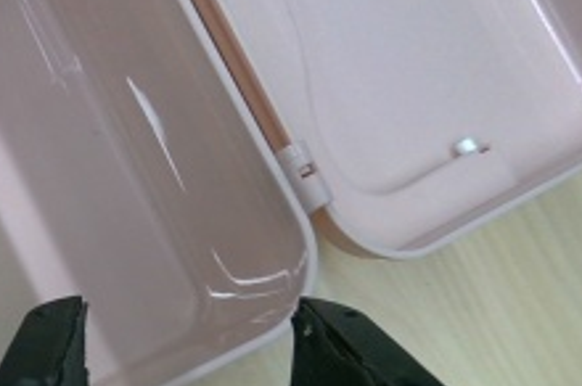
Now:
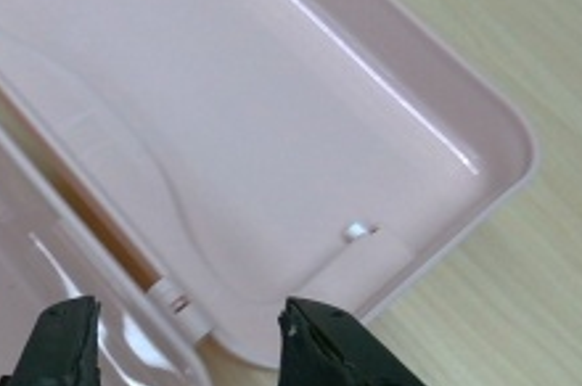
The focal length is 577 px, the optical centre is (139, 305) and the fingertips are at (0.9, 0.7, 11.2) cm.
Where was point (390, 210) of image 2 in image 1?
[503, 132]
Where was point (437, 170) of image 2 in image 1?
[559, 102]
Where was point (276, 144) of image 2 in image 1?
[410, 40]
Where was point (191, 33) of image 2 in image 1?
out of view
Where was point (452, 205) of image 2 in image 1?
[566, 142]
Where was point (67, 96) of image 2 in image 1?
out of view
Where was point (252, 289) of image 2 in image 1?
[361, 178]
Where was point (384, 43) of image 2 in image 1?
out of view
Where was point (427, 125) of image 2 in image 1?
[563, 55]
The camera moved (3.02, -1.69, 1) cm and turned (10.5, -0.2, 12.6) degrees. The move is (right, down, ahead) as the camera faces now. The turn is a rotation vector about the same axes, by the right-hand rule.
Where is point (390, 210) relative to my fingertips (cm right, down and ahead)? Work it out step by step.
Same point in image 1: (503, 132)
Lens distortion: small
With the camera's turn undone = (503, 132) rotated by (-10.5, 0.2, -12.6) degrees = (455, 171)
Parallax in x = 455 - 390 = 65 px
Pixels from centre = 455 - 139 = 316 px
Depth = (focal length × move right - pixels from centre × move ahead) / parallax = (577 × 3.02 - 316 × 1) / 65 = (1742.54 - 316) / 65 = 1426.54 / 65 = 21.9 cm
Right of the camera = (x - centre x) × depth / focal length = (390 - 139) × 21.9 / 577 = 9.5 cm
Down from the camera = (y - centre y) × depth / focal length = (210 - 305) × 21.9 / 577 = -3.6 cm
Offset = (right, down, depth) - fingertips = (9.5, -3.6, 21.9) - (0.9, 0.7, 11.2) = (8.6, -4.3, 10.7) cm
Between the fingers? no
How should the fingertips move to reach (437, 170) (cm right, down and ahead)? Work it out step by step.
Same point in image 1: (559, 102)
Lens distortion: small
With the camera's turn undone = (559, 102) rotated by (-10.5, 0.2, -12.6) degrees = (497, 133)
Parallax in x = 497 - 437 = 60 px
Pixels from centre = 497 - 139 = 358 px
Depth = (focal length × move right - pixels from centre × move ahead) / parallax = (577 × 3.02 - 358 × 1) / 60 = (1742.54 - 358) / 60 = 1384.54 / 60 = 23.1 cm
Right of the camera = (x - centre x) × depth / focal length = (437 - 139) × 23.1 / 577 = 11.9 cm
Down from the camera = (y - centre y) × depth / focal length = (170 - 305) × 23.1 / 577 = -5.4 cm
Offset = (right, down, depth) - fingertips = (11.9, -5.4, 23.1) - (0.9, 0.7, 11.2) = (11.0, -6.1, 11.9) cm
Between the fingers? no
